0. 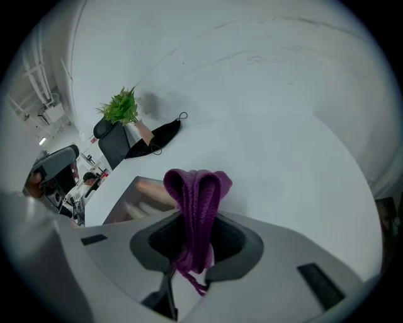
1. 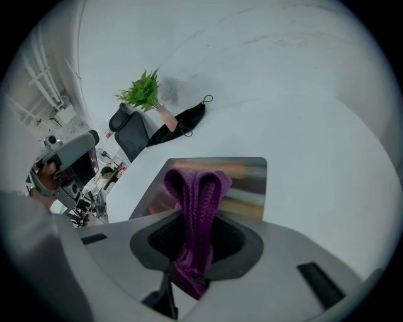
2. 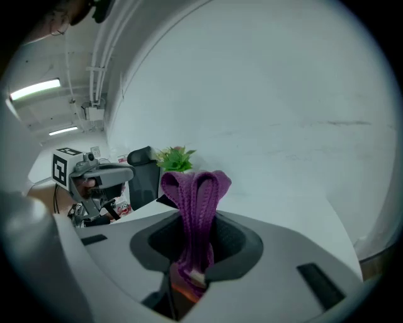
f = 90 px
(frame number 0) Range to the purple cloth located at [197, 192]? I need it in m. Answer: 0.082 metres.
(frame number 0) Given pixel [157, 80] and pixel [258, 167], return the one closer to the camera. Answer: Pixel [258, 167].
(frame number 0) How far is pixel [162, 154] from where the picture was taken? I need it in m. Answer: 0.315 metres.
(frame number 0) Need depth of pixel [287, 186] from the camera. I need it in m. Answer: 0.107 metres.
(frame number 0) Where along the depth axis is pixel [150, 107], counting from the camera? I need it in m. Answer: 0.445 metres.
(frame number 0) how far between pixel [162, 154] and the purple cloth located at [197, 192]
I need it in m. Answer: 0.271 metres.
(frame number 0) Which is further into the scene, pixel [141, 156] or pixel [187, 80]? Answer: Pixel [141, 156].
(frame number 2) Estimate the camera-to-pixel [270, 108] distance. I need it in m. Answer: 0.298 metres.
